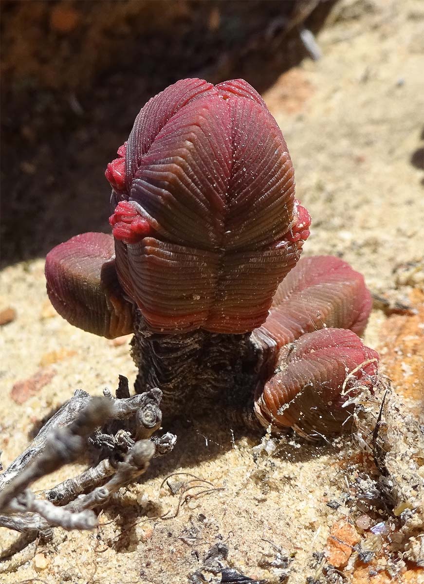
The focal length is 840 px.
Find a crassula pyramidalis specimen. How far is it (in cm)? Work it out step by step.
Position in the image: (218, 268)
Edge pixels: (139, 114), (308, 435)
Apparent size = sqrt((308 - 139)^2 + (435 - 114)^2) = 363 px
True size ≈ 4.8 cm
Depth = focal length * true size / apparent size = 840 * 4.8 / 363 = 11.1 cm
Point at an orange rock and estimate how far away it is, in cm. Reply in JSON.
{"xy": [31, 385], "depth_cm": 15.8}
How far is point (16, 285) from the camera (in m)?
0.195
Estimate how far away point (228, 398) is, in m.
0.130
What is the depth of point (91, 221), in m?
0.215
